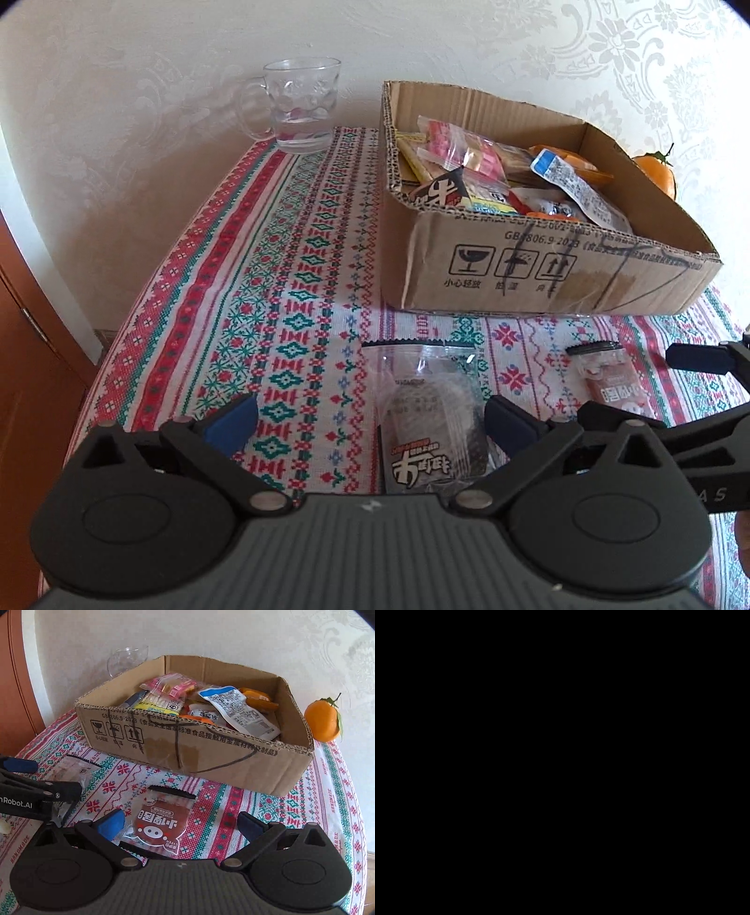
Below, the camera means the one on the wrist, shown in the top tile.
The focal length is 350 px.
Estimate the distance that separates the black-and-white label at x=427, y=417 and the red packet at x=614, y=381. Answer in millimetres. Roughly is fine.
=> 123mm
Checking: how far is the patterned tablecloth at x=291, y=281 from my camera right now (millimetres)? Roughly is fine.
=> 204mm
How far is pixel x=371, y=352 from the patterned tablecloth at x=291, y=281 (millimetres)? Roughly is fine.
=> 66mm
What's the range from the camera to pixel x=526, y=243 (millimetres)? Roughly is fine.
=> 151mm
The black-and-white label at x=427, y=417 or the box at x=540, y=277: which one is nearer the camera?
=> The black-and-white label
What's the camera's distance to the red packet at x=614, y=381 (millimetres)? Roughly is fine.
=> 165mm
